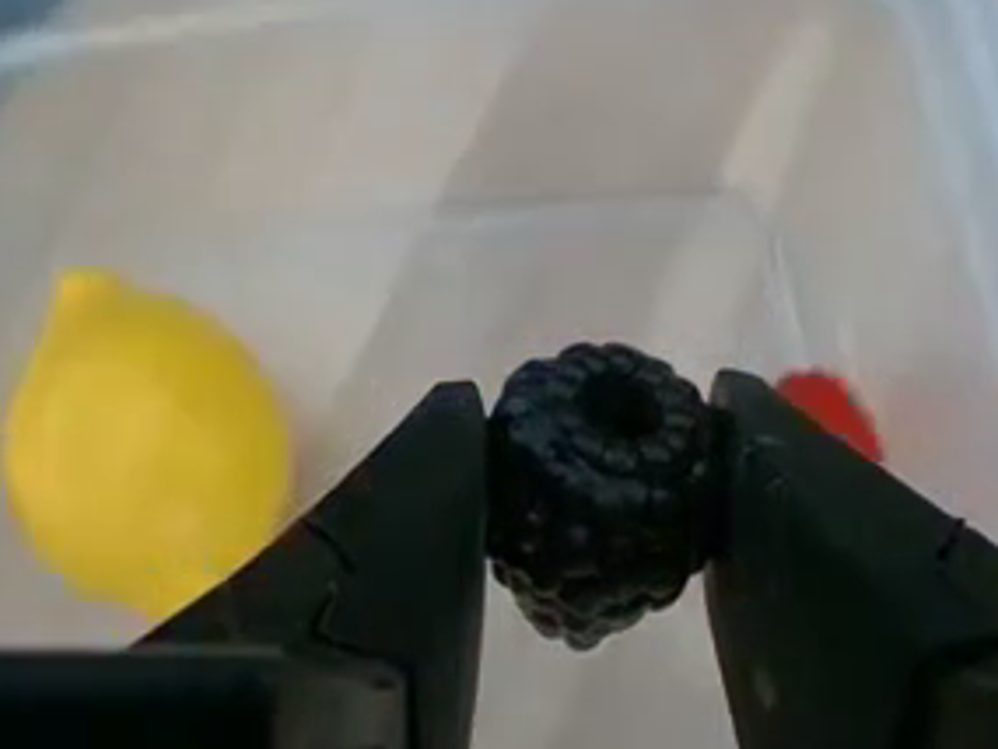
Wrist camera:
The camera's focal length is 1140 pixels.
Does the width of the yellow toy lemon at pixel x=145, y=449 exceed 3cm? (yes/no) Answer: yes
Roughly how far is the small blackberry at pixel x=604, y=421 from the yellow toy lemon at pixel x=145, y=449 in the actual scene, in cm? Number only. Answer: 8.8
